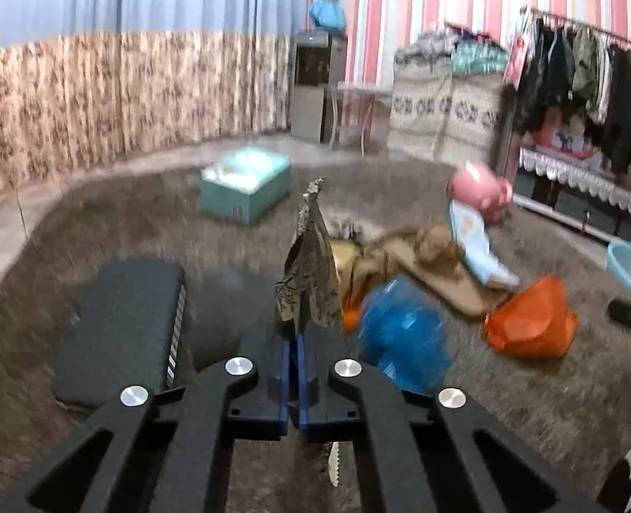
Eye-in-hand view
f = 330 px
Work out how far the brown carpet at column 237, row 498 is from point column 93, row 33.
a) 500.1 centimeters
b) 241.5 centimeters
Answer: b)
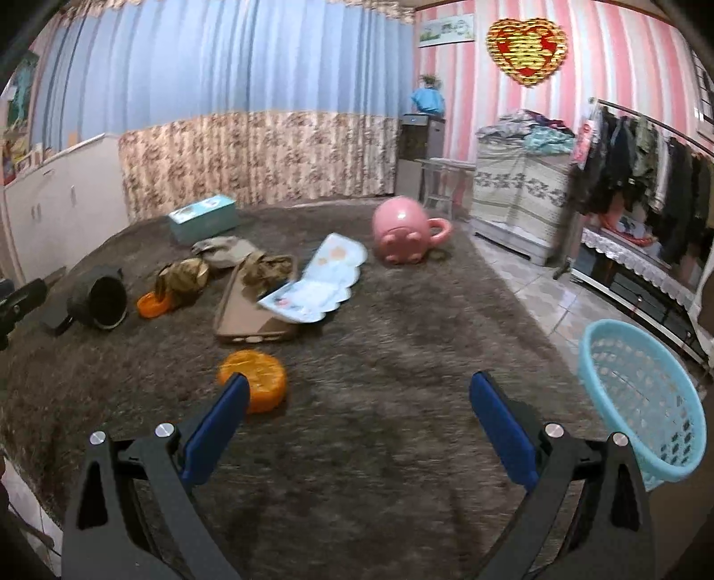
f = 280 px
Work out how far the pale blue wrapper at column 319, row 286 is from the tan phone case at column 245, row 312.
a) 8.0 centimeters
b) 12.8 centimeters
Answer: a)
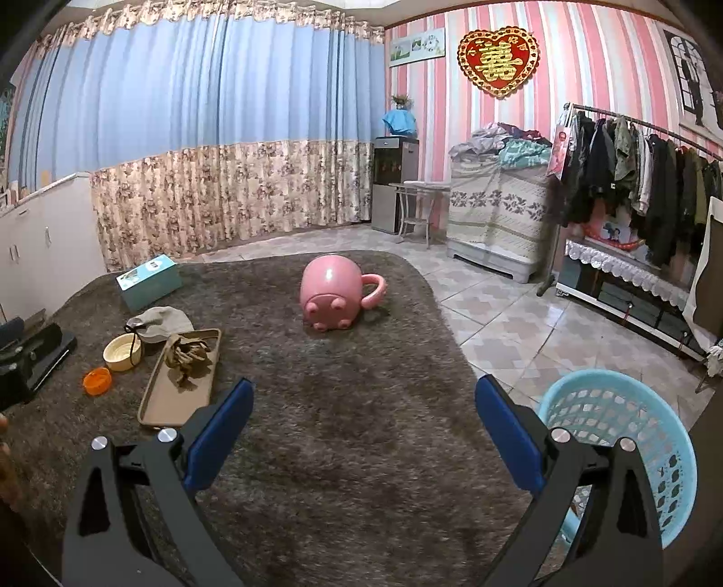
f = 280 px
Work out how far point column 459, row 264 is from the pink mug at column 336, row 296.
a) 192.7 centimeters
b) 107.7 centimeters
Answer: a)
